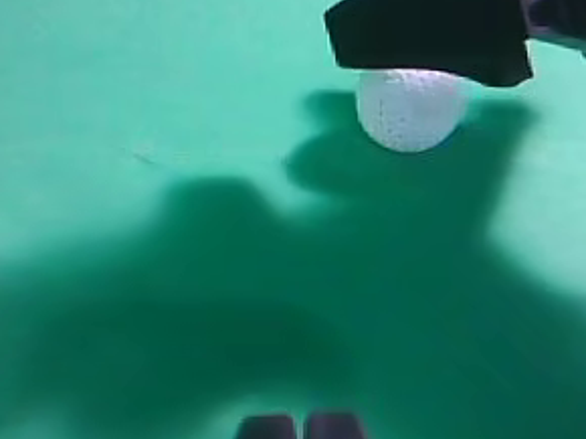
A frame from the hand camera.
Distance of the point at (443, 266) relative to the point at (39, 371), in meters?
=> My estimate is 0.137 meters.
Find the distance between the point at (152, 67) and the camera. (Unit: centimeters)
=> Roughly 41.8 centimeters.
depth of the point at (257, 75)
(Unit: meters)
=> Roughly 0.414 meters.
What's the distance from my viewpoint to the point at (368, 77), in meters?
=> Somewhere near 0.367 meters.
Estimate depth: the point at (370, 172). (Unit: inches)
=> Roughly 14.6 inches.
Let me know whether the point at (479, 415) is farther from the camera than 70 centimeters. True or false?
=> false
